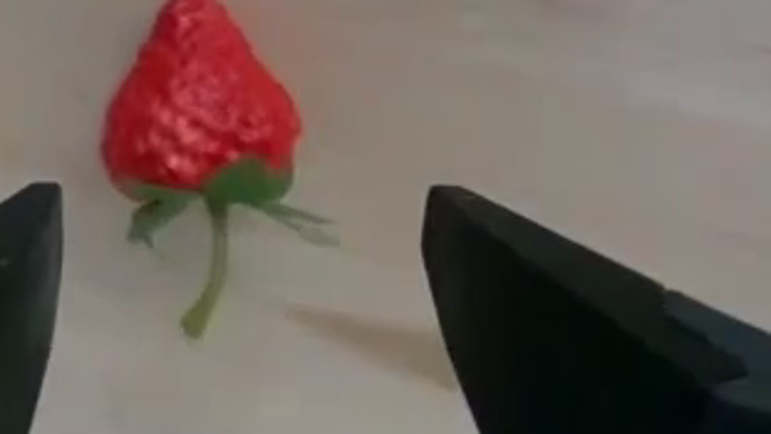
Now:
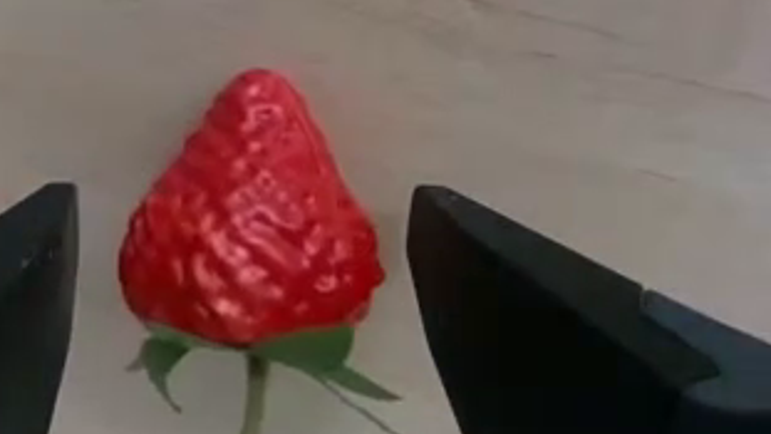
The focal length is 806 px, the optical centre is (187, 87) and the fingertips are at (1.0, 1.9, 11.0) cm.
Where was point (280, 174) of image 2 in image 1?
[208, 61]
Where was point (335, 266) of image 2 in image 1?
[256, 122]
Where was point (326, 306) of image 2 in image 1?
[250, 151]
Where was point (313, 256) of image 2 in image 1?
[238, 117]
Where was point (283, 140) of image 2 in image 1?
[208, 37]
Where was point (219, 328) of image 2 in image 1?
[174, 178]
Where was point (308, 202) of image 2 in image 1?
[231, 78]
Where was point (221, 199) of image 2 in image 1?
[165, 86]
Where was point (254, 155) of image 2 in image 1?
[186, 50]
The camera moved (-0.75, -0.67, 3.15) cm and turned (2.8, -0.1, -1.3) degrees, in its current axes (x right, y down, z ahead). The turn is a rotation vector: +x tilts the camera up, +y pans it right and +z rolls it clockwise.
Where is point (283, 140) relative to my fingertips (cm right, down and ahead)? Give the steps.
Match in image 1: (208, 37)
Lens distortion: small
With the camera's turn undone = (208, 37) rotated by (-2.8, 0.1, 1.3) degrees = (210, 77)
Shift in x = 210 − 283 = -73 px
Pixels from centre = 210 − 187 = 23 px
Depth = (focal length × move right − pixels from centre × move ahead) ÷ shift = (806 × (-0.75) − 23 × 3.15) ÷ (-73) = (-604.5 − 72.45) ÷ (-73) = -676.95 ÷ (-73) = 9.3 cm
Right of the camera = (x − centre x) × depth ÷ focal length = (283 − 187) × 9.3 ÷ 806 = 1.1 cm
Down from the camera = (y − centre y) × depth ÷ focal length = (140 − 87) × 9.3 ÷ 806 = 0.6 cm
Offset = (right, down, depth) − fingertips = (1.1, 0.6, 9.3) − (1.0, 1.9, 11.0) = (0.1, -1.3, -1.7) cm
Between the fingers? maybe
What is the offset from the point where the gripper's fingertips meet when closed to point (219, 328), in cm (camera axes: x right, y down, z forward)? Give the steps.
Match in image 1: (174, 178)
Lens distortion: small
With the camera's turn undone = (174, 178) rotated by (-2.8, 0.1, 1.3) degrees = (173, 218)
Shift in y = 218 − 328 = -110 px
Pixels from centre = 218 − 87 = 131 px
Depth = (focal length × move down − pixels from centre × move ahead) ÷ shift = (806 × (-0.67) − 131 × 3.15) ÷ (-110) = (-540.02 − 412.65) ÷ (-110) = -952.67 ÷ (-110) = 8.7 cm
Right of the camera = (x − centre x) × depth ÷ focal length = (219 − 187) × 8.7 ÷ 806 = 0.3 cm
Down from the camera = (y − centre y) × depth ÷ focal length = (328 − 87) × 8.7 ÷ 806 = 2.6 cm
Offset = (right, down, depth) − fingertips = (0.3, 2.6, 8.7) − (1.0, 1.9, 11.0) = (-0.7, 0.7, -2.3) cm
Between the fingers? yes
